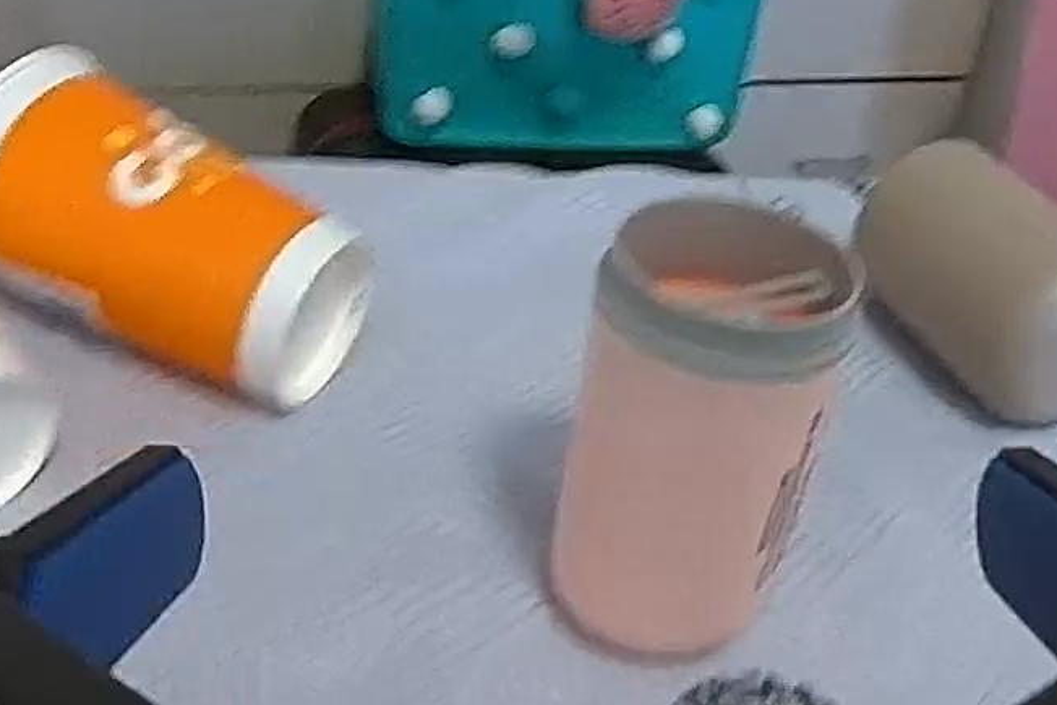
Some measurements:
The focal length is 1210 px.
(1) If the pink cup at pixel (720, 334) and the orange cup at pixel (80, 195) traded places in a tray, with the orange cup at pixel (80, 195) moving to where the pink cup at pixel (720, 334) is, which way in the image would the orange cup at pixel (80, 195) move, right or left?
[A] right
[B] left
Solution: A
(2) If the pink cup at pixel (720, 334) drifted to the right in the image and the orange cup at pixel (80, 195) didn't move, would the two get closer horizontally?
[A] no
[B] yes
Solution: A
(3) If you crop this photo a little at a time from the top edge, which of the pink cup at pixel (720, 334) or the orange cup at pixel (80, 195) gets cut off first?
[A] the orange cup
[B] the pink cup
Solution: A
